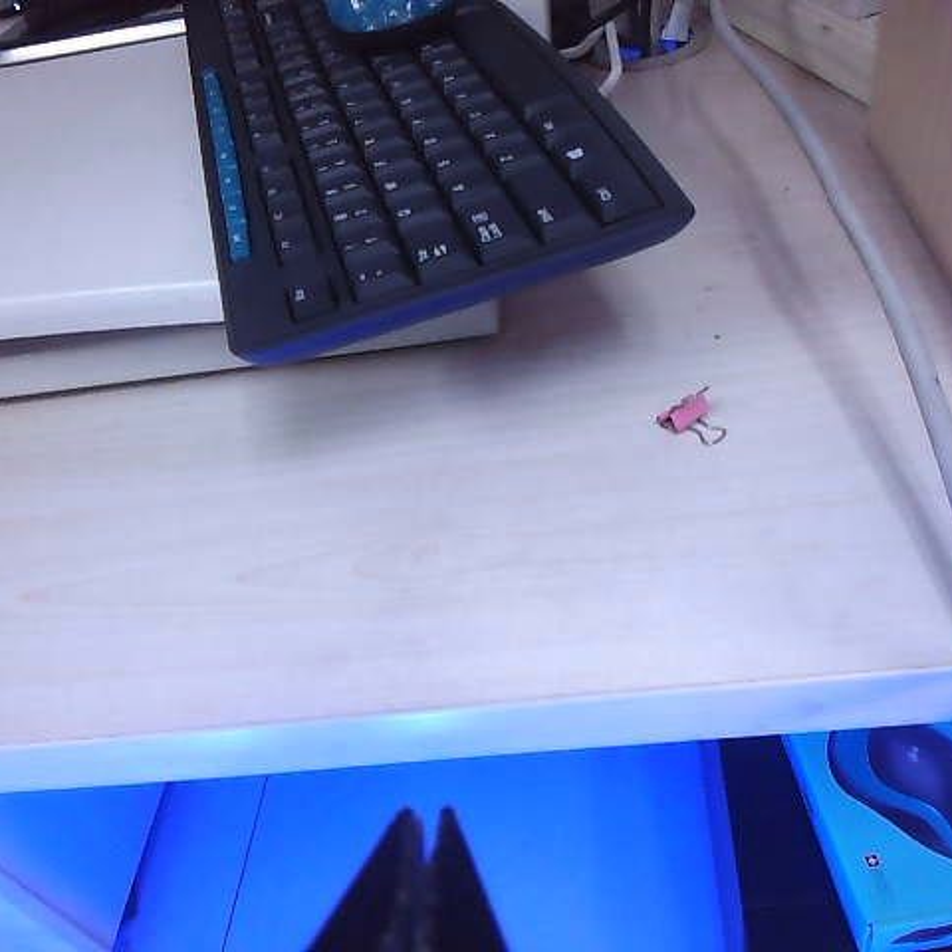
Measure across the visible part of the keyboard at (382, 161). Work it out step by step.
Physical size ≈ 15.2 cm
Endpoints: (208, 185), (630, 128)
Size in the image = √((630 − 208)² + (185 − 128)²) = 426 px
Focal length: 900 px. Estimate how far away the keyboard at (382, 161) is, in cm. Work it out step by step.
Distance from the camera = focal length × physical size ÷ size in the image = 900 × 15.2 ÷ 426 = 32.1 cm
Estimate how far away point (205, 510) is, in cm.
31.3
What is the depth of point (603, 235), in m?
0.26
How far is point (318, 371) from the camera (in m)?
0.36
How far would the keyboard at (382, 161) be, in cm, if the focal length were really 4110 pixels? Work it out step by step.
Distance from the camera = focal length × physical size ÷ size in the image = 4110 × 15.2 ÷ 426 = 146.6 cm
